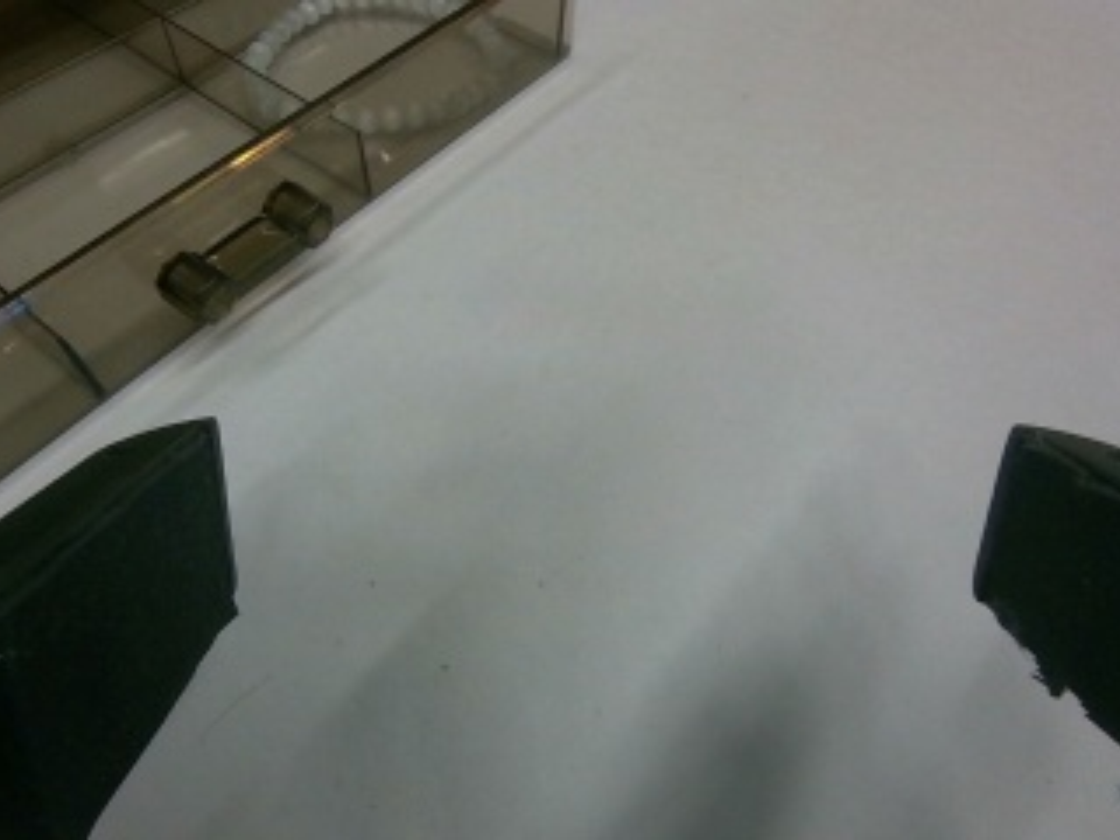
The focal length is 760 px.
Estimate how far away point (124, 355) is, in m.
0.14
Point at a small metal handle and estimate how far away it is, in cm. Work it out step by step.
Position in the image: (208, 278)
Endpoints: (176, 303), (316, 198)
Apparent size = √((316 − 176)² + (303 − 198)²) = 175 px
True size ≈ 3.4 cm
Distance = focal length × true size / apparent size = 760 × 3.4 / 175 = 14.8 cm
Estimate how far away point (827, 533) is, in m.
0.13
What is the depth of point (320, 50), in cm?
20.5
